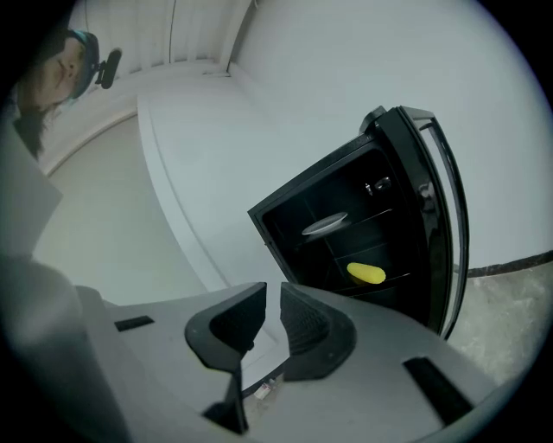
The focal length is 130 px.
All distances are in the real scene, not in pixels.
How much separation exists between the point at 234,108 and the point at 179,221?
0.912m

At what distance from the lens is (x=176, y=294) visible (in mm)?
573

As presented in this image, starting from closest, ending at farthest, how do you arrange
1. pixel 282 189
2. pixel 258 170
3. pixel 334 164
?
pixel 334 164 → pixel 282 189 → pixel 258 170

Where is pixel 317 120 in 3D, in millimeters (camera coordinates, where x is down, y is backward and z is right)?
(-585, -650, 239)

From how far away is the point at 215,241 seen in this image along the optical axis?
67.3 centimetres

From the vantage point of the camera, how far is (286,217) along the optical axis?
44.5 cm

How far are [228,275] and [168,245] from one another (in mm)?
382

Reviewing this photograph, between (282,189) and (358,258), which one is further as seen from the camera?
(358,258)

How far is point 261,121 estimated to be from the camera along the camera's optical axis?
0.825 m

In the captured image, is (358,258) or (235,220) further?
(235,220)

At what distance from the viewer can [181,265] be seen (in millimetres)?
619

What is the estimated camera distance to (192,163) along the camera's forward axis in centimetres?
67.4

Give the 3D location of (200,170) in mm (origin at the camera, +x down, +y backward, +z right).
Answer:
(-295, -690, -463)

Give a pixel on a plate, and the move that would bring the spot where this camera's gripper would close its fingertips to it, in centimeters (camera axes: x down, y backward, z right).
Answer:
(324, 224), offset (-3.5, -32.9, 17.0)

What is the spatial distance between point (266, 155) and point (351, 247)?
769 millimetres

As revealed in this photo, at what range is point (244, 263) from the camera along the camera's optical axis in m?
0.712

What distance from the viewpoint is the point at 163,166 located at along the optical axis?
23.74 inches

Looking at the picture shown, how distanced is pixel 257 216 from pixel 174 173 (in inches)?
26.00
